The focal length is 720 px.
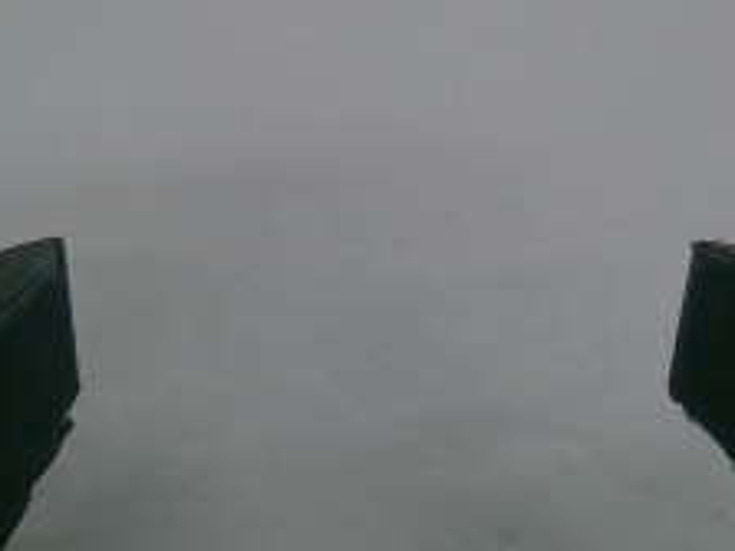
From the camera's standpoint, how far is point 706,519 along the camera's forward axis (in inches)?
4.77

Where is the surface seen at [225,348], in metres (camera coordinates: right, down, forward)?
(-0.025, 0.013, 0.126)

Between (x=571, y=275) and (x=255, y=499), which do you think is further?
(x=571, y=275)

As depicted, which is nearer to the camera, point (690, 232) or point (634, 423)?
point (634, 423)

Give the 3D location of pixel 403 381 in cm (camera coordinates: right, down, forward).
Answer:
(0.6, 1.8, 12.8)

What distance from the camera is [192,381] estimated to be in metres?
0.121

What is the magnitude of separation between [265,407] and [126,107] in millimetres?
79

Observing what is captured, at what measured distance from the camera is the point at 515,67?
18.1 centimetres

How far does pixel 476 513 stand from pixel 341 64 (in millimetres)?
109

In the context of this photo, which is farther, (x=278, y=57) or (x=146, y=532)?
(x=278, y=57)

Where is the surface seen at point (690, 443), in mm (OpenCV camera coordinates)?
(55, 29, 129)

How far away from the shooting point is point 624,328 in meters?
0.141

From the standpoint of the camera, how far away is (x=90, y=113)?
0.154 m

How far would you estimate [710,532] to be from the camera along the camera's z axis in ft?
0.393

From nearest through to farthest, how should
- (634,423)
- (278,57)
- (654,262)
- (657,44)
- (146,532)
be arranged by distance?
(146,532) → (634,423) → (654,262) → (278,57) → (657,44)

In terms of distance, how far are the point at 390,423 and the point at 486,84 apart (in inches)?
3.65

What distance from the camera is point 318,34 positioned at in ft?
0.587

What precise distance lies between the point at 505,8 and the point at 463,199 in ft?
0.235

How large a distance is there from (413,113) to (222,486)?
3.76 inches

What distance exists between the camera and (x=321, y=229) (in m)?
0.144

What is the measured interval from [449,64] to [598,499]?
10.7 cm

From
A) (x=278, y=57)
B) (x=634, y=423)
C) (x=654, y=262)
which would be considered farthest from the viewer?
(x=278, y=57)

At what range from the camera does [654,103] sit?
180 mm
